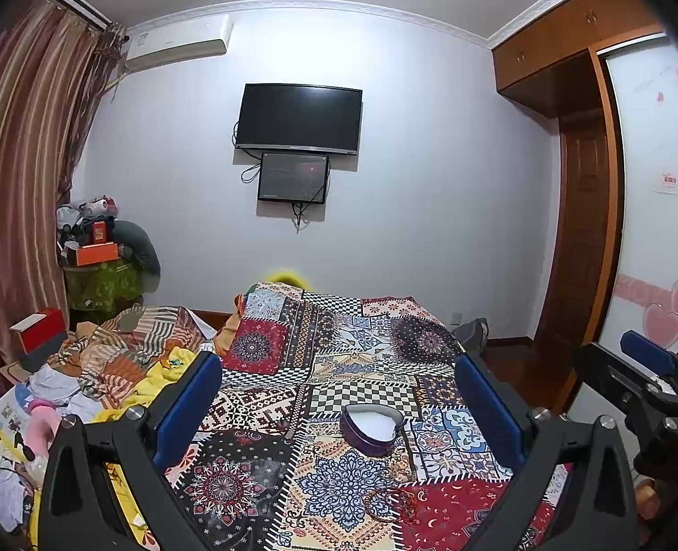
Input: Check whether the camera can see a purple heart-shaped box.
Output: yes
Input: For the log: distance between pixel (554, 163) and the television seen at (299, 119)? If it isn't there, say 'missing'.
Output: about 2072 mm
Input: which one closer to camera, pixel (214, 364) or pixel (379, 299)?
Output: pixel (214, 364)
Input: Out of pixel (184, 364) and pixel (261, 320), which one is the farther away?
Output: pixel (261, 320)
